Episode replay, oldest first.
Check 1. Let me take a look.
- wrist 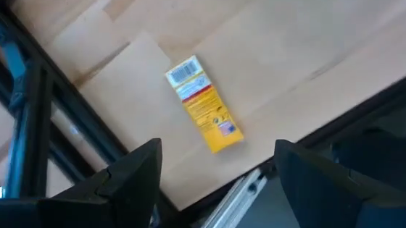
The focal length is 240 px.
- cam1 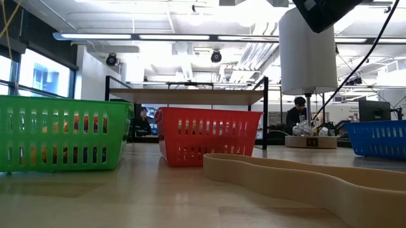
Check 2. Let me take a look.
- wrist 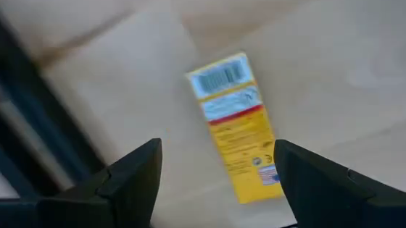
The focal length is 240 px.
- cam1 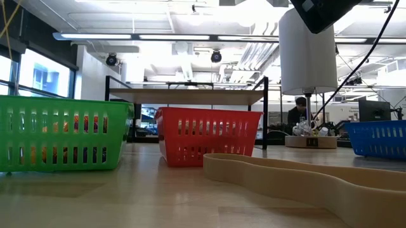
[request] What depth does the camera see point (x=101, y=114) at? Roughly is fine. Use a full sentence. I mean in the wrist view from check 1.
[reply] Point (x=101, y=114) lies at roughly 10 inches from the camera.
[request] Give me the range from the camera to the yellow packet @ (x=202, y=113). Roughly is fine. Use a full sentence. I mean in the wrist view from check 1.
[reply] The yellow packet @ (x=202, y=113) sits 9 inches from the camera.
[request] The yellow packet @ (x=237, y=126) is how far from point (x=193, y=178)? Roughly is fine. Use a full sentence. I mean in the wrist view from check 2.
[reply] Point (x=193, y=178) and the yellow packet @ (x=237, y=126) sit about 2 inches from each other.
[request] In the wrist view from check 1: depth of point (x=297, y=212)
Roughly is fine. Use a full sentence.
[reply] The range from the camera to point (x=297, y=212) is 3 inches.
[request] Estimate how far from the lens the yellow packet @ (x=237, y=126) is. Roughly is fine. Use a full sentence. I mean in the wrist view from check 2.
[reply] Relative to the camera, the yellow packet @ (x=237, y=126) sits at a depth of 6 inches.
